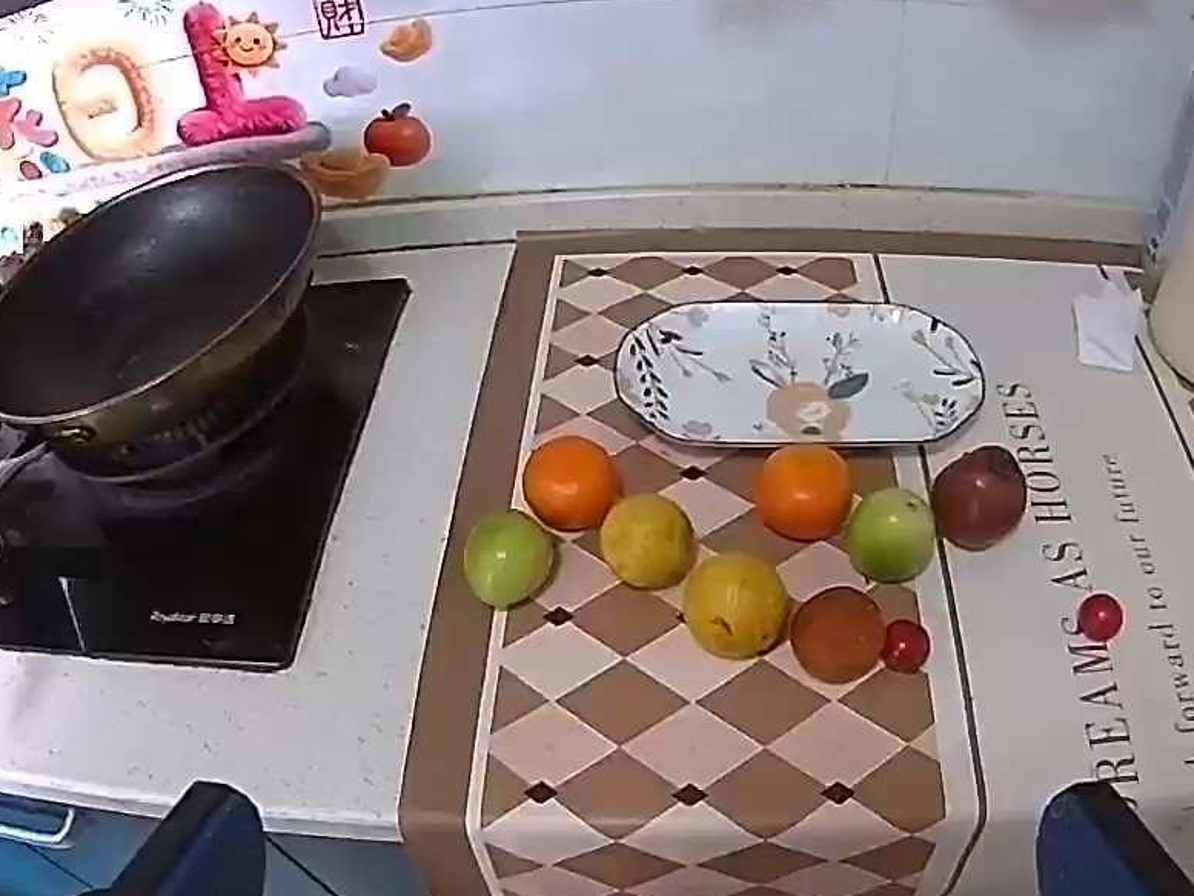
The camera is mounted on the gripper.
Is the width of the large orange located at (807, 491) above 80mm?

No

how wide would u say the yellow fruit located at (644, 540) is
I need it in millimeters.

58

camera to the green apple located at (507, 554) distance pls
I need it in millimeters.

576

